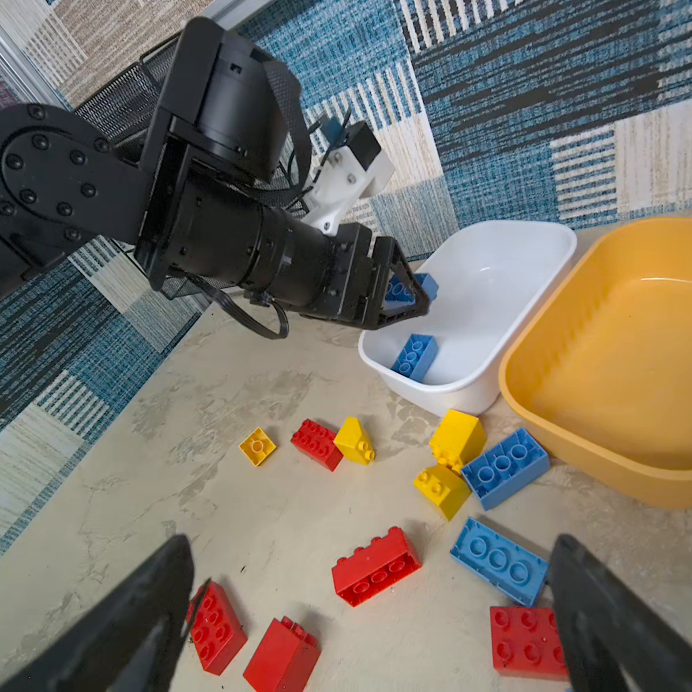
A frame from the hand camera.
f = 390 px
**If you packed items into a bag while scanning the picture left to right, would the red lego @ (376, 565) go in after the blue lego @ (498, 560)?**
No

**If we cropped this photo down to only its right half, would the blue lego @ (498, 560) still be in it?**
Yes

